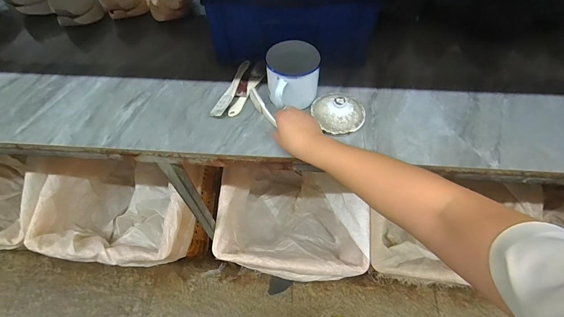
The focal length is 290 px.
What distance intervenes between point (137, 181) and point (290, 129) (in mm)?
928

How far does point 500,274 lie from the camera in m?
0.22

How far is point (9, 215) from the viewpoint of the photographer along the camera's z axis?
3.872ft

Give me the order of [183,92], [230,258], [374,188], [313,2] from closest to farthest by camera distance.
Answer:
1. [374,188]
2. [313,2]
3. [183,92]
4. [230,258]

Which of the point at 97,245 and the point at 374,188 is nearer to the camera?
the point at 374,188

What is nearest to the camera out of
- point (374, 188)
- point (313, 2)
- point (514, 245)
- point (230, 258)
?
point (514, 245)

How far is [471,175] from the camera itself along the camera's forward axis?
51.3cm

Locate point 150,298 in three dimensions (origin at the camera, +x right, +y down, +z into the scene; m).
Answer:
(-0.583, 0.618, 1.272)

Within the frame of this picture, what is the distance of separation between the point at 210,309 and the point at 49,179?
0.80 metres

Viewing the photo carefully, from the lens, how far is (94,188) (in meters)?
1.12

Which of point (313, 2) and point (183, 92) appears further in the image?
point (183, 92)

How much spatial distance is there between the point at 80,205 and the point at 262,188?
69.8 centimetres

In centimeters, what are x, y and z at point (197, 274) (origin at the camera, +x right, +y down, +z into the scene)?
(-38.9, 53.7, 132.5)

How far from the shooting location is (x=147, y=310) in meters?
1.24

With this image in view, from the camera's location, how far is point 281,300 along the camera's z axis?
1254 millimetres

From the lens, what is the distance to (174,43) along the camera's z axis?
72.4cm

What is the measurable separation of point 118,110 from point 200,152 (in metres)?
0.22

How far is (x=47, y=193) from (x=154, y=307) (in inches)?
25.67

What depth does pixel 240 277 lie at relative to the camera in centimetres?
130.8

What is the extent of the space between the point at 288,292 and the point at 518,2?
1249 millimetres

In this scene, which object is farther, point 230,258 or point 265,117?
point 230,258

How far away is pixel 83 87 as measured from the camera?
627 mm

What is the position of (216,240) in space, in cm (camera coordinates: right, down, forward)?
(-19.9, 24.9, 87.5)
